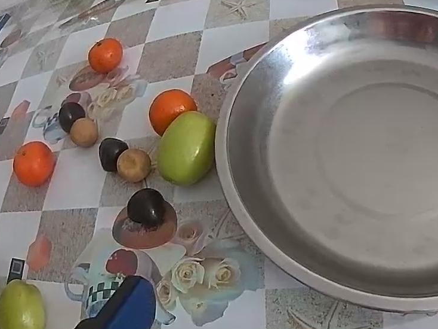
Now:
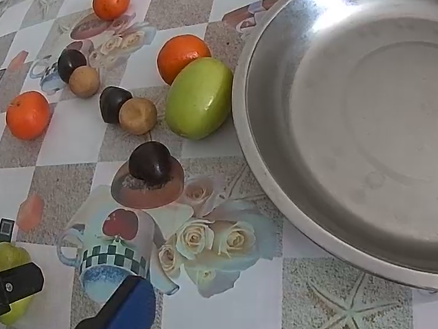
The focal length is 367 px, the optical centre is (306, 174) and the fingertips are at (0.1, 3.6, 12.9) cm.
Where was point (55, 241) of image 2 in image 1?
[63, 279]
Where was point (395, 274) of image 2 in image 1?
[366, 301]
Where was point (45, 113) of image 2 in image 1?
[49, 161]
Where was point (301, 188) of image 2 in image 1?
[279, 227]
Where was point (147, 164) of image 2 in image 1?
[143, 209]
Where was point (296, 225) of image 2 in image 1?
[273, 260]
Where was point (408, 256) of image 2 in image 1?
[378, 284]
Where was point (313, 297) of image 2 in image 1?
[293, 323]
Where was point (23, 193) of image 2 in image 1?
[31, 235]
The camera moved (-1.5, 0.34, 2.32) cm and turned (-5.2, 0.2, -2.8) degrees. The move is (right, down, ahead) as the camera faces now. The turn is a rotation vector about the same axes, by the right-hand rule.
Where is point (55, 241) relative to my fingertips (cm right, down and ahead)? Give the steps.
In image 1: (63, 279)
Lens distortion: too large to triangulate
Depth by eye ≈ 19.7 cm
Right of the camera ≈ -16.5 cm
Down from the camera ≈ 4.4 cm
Offset = (right, down, depth) − fingertips = (-16.5, 4.4, 19.7) − (0.1, 3.6, 12.9) = (-16.6, 0.8, 6.8) cm
Between the fingers? no
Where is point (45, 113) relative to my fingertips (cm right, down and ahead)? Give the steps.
In image 1: (49, 161)
Lens distortion: too large to triangulate
Depth by eye ≈ 23.0 cm
Right of the camera ≈ -20.3 cm
Down from the camera ≈ -4.8 cm
Offset = (right, down, depth) − fingertips = (-20.3, -4.8, 23.0) − (0.1, 3.6, 12.9) = (-20.4, -8.4, 10.1) cm
Between the fingers? no
